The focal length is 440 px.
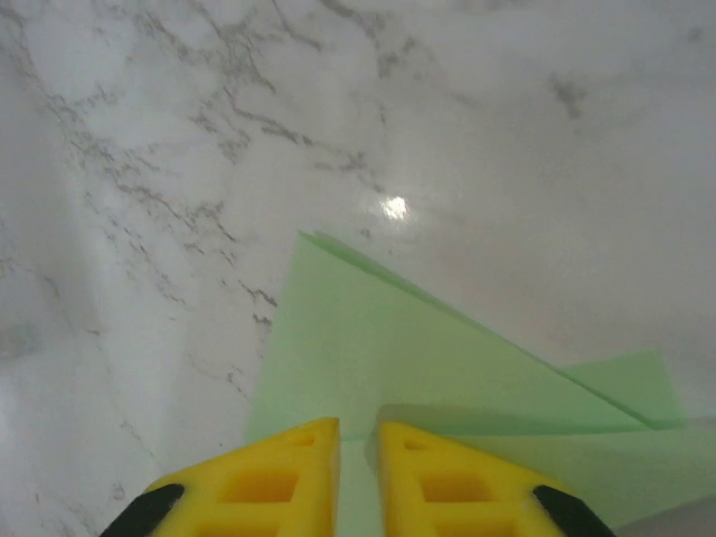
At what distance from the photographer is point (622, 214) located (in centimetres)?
6.6

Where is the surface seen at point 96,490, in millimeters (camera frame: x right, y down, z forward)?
(-121, 102, 203)

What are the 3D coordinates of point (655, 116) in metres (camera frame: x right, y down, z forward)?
(0.042, -0.022, 0.062)

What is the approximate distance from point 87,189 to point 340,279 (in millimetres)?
124

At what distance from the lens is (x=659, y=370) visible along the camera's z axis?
66mm

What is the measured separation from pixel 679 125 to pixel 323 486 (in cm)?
7.4

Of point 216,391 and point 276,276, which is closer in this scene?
point 276,276

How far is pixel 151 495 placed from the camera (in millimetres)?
61

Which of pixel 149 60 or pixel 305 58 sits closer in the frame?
pixel 305 58

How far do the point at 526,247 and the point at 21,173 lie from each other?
0.748 feet

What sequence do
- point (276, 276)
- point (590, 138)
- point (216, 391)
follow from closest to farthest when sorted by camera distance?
point (590, 138)
point (276, 276)
point (216, 391)

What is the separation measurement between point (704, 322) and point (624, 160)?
0.084 feet

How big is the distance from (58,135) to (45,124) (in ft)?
0.041

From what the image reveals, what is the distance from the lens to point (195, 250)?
131 mm

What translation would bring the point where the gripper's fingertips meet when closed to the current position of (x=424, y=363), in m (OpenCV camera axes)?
(0.013, -0.018, -0.005)

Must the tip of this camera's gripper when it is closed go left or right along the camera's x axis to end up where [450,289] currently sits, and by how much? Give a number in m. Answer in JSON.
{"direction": "right", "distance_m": 0.017}

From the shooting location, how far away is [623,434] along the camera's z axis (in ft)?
0.227

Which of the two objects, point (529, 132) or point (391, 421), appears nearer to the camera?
point (529, 132)

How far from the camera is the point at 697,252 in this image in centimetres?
6.1

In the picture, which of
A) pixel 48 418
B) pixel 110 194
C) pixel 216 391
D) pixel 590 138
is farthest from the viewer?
pixel 48 418

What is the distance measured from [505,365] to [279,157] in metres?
0.069

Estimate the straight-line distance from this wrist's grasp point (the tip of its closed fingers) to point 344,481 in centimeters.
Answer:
2.1

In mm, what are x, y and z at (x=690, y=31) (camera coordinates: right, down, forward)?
(45, -32, 58)

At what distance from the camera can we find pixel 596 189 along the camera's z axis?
0.067m

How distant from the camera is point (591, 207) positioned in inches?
2.68

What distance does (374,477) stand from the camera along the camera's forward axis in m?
0.102

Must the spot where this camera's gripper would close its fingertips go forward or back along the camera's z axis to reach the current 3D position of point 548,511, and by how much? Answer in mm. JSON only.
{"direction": "back", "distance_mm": 36}
